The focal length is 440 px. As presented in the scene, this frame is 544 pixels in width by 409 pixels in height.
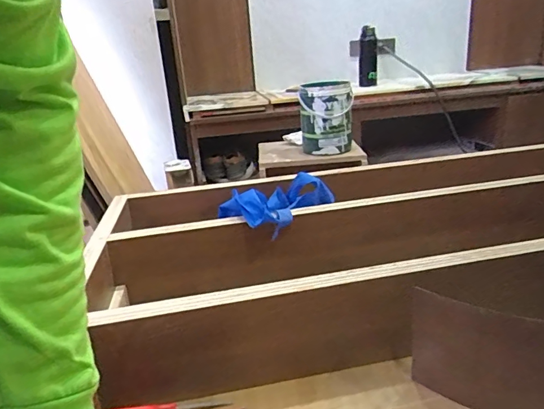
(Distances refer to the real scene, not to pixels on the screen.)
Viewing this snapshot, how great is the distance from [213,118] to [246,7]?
66.2cm

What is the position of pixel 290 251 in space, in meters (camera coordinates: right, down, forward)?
(0.036, 0.092, 0.853)

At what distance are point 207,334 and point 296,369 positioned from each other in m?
0.146

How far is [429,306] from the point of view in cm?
59.9

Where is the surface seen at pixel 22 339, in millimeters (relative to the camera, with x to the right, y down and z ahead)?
(-148, 80, 260)

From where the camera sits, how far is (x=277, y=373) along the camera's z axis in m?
0.650

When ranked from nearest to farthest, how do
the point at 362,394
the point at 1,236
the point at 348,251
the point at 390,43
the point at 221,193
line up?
the point at 1,236
the point at 362,394
the point at 348,251
the point at 221,193
the point at 390,43

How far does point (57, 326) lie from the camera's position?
275mm

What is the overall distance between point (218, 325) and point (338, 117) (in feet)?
2.875

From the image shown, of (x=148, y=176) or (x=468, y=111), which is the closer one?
(x=148, y=176)

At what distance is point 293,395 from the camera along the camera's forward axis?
2.042ft

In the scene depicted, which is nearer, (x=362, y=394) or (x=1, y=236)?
(x=1, y=236)

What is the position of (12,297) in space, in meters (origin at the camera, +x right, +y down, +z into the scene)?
(-0.150, 0.054, 0.254)

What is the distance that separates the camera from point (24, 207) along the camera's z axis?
25.6cm

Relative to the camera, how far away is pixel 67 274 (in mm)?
280

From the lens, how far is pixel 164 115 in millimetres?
1736

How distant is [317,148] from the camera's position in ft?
4.532

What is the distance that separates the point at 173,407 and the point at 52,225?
1.356 ft

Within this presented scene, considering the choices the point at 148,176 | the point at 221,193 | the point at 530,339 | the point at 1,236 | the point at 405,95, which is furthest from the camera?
the point at 405,95

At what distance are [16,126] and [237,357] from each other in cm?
48.5

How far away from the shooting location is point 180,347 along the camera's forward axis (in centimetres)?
63.0

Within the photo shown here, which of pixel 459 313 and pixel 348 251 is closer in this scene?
pixel 459 313

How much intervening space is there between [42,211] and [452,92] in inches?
75.25
